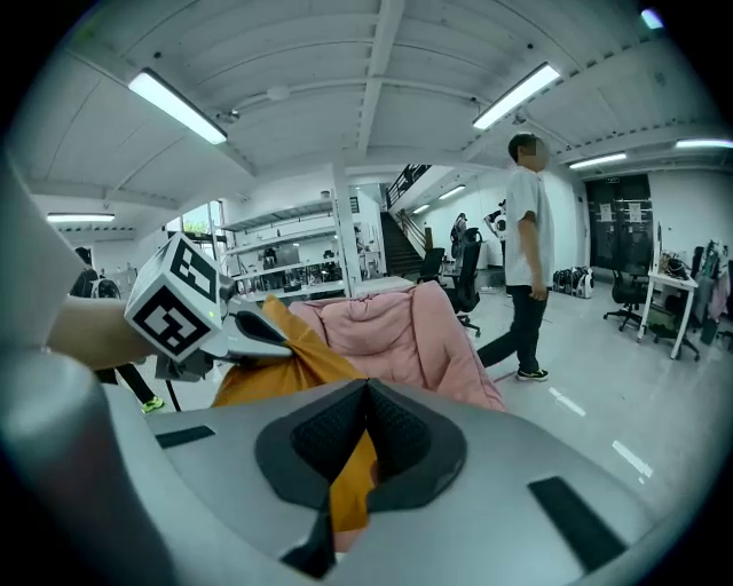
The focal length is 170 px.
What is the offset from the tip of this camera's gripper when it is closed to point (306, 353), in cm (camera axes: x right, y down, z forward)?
(-7.5, 2.5, 11.5)

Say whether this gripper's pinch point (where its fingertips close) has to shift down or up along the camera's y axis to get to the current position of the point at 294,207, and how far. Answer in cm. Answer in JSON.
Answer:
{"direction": "up", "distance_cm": 129.9}

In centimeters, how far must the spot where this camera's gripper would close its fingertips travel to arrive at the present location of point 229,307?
18.1

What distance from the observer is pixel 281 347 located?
0.209 m

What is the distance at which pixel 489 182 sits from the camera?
3.194 meters

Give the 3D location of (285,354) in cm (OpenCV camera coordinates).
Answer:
(-10.7, 7.7, 21.0)

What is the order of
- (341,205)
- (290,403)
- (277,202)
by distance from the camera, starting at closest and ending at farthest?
1. (290,403)
2. (341,205)
3. (277,202)

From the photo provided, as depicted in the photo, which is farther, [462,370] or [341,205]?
[341,205]

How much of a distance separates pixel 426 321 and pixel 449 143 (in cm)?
353.3

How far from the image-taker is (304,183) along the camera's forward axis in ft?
12.989

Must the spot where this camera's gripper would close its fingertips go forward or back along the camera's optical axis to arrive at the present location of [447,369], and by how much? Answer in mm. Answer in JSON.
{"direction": "forward", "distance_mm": 437}

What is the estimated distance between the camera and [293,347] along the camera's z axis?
223mm

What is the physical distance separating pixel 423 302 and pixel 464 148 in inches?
146.14

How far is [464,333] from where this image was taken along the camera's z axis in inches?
21.73

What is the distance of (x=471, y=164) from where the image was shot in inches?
104.72

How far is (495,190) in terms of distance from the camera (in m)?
3.121

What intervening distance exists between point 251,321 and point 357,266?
257.7 centimetres

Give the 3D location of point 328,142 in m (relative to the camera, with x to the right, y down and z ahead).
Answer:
(-0.605, -2.373, 2.148)

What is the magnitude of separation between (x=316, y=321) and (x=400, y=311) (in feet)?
1.085

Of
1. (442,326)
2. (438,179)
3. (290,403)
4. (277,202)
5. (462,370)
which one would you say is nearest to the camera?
(290,403)

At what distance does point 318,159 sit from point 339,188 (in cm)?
64.6

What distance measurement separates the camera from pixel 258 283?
2821mm

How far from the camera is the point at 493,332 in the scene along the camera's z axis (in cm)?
175.3

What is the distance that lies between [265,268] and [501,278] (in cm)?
459.3

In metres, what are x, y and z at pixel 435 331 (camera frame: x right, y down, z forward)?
(0.248, 0.130, 0.598)

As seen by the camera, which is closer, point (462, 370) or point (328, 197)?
point (462, 370)
